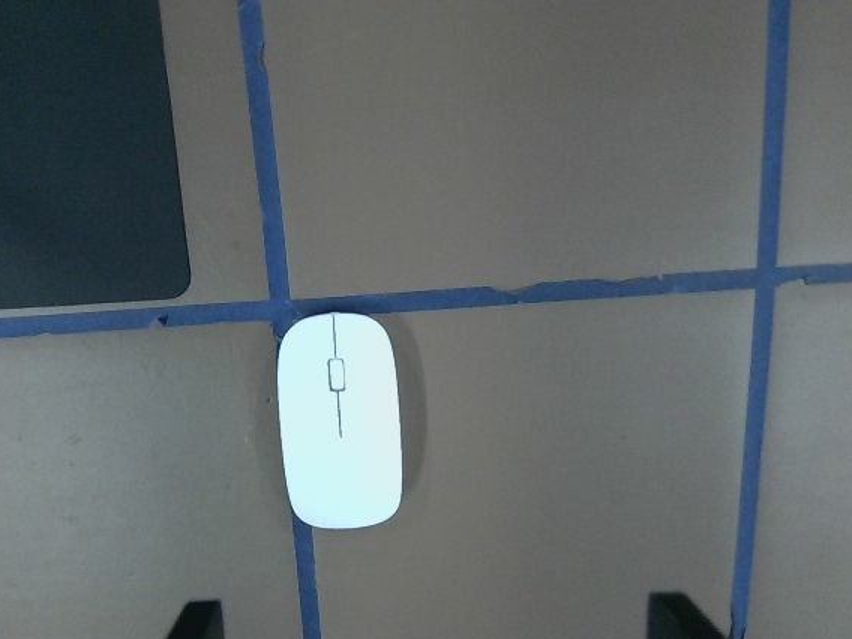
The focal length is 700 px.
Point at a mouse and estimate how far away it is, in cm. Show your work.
Position in the image: (338, 396)
Edge pixels: (332, 312), (347, 528)
Span in pixels = √((347 - 332)² + (528 - 312)²) = 217 px
Actual span ≈ 11.5 cm
Depth = focal length · actual span / span in pixels = 700 · 11.5 / 217 = 37.1 cm
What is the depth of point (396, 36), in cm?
31.1
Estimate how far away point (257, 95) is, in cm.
31.6
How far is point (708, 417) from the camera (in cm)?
36.4
